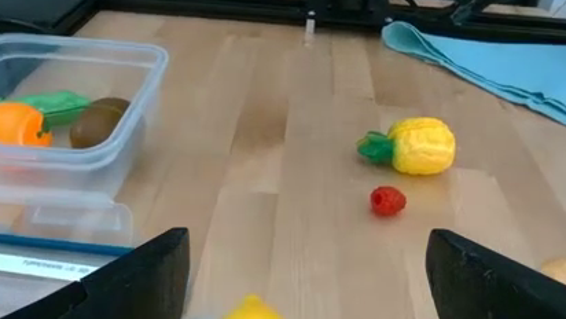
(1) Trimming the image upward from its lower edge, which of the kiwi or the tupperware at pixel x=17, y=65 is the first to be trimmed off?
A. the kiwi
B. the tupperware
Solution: A
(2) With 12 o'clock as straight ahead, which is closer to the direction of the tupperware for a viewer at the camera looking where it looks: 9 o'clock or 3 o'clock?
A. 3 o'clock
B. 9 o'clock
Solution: B
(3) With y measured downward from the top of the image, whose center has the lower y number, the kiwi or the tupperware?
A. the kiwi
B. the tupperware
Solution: B
